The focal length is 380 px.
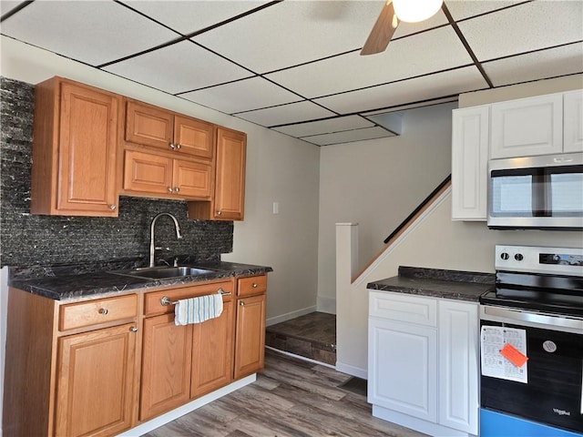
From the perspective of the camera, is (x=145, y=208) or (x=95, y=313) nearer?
(x=95, y=313)

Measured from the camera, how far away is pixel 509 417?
2078mm

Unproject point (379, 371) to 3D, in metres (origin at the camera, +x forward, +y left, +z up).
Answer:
(2.55, -0.59, -1.03)

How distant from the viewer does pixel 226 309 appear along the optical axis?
275 cm

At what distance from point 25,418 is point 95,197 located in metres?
1.22

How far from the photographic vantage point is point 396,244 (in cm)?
312

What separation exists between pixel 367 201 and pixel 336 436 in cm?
275

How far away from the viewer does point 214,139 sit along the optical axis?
3.03 meters

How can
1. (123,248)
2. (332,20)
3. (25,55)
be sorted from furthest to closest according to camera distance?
(123,248) > (25,55) > (332,20)

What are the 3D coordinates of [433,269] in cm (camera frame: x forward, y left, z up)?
(295, -109, -39)

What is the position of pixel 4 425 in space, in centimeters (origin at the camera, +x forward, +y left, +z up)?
(213, 160, -116)

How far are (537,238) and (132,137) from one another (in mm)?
2754

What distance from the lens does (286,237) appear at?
173 inches

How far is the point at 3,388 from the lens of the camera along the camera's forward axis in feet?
7.05

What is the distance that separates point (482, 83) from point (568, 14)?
90cm

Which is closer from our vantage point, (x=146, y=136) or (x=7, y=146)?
(x=7, y=146)

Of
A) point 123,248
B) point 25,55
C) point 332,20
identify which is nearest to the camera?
point 332,20

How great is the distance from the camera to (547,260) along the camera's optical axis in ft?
7.77

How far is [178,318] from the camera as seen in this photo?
2359 mm

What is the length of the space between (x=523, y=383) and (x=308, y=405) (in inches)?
54.8

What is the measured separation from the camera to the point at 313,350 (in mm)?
3537

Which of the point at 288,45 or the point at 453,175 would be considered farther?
the point at 453,175

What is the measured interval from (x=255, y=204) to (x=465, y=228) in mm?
2020
